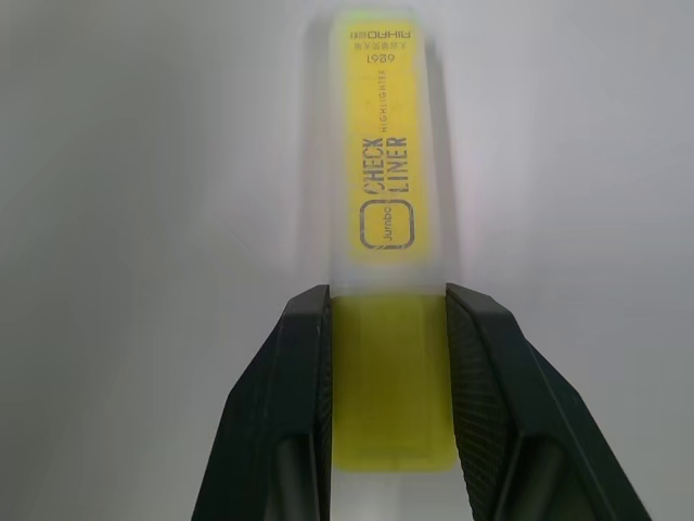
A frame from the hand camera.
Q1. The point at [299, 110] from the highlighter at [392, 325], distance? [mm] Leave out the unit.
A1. 69

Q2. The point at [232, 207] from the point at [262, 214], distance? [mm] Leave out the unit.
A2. 8

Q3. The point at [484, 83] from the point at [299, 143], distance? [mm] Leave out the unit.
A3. 57

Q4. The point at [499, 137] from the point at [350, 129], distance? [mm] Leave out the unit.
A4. 50

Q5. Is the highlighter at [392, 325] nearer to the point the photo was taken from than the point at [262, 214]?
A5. Yes.

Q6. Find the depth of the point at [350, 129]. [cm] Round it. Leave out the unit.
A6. 9

